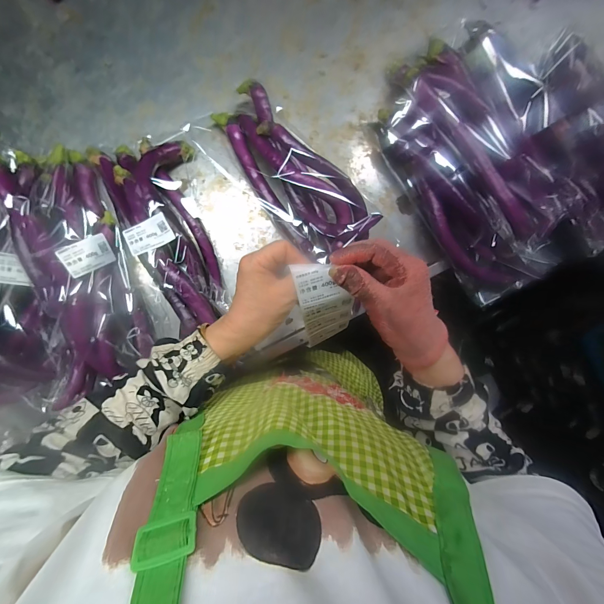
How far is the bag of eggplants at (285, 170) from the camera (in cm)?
44.8
